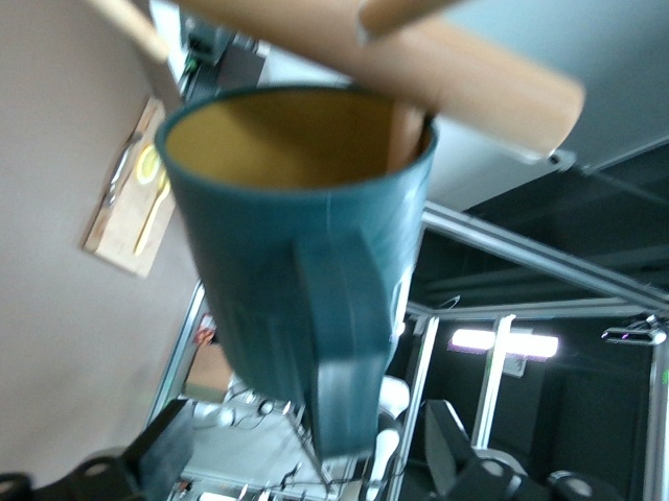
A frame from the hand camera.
> How far away does the cup located at x=272, y=240 sit from the point where this was shot, in inches?
4.3 in
> Could you estimate how far the peg located at x=406, y=134 is from the camera, in inches?
4.9 in
